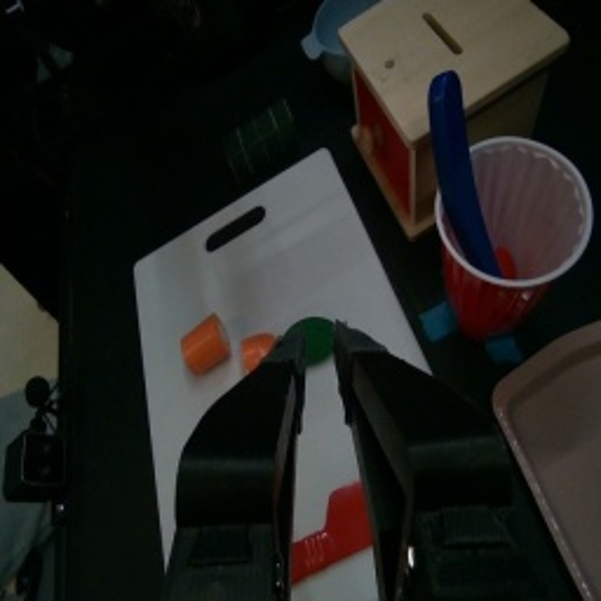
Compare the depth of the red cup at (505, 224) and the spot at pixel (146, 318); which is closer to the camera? the red cup at (505, 224)
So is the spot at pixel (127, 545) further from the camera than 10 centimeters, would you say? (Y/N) Y
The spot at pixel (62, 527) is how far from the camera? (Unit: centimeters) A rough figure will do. approx. 35 centimeters
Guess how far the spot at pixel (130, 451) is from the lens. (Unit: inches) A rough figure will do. approx. 14 inches
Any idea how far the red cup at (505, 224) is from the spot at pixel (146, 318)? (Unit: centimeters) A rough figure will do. approx. 38 centimeters
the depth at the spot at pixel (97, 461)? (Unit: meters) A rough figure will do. approx. 0.37 meters
